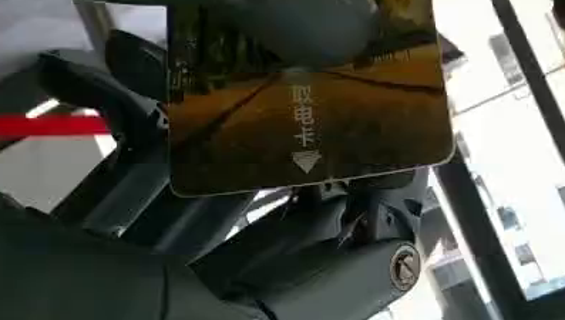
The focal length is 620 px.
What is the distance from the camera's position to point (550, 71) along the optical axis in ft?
10.563

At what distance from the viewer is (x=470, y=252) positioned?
3513 millimetres

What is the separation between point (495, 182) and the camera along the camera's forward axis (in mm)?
3417

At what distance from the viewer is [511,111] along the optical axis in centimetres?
334.3

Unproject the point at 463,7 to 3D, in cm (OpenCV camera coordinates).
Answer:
(103.9, -87.5, 339.9)

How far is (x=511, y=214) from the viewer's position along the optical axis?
3.398 meters

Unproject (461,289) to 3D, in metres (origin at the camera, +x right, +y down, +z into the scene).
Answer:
(1.068, 0.768, 3.600)

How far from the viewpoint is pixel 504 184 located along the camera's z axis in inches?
133.77

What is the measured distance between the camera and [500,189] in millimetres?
3411

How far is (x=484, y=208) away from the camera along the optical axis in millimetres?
3454

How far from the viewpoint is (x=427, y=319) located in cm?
370.5
